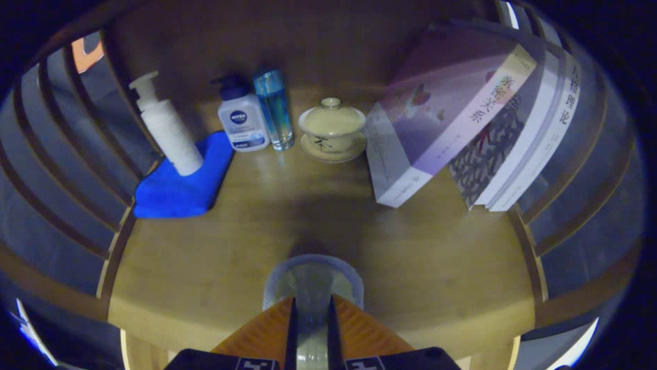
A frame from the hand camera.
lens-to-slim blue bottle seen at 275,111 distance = 255 mm
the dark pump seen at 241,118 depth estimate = 263 mm
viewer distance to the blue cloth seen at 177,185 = 247 mm
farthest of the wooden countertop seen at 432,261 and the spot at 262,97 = the spot at 262,97
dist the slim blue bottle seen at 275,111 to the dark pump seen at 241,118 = 47 mm
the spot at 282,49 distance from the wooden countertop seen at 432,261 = 313 mm
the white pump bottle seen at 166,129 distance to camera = 214 mm
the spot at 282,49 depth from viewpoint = 218 mm
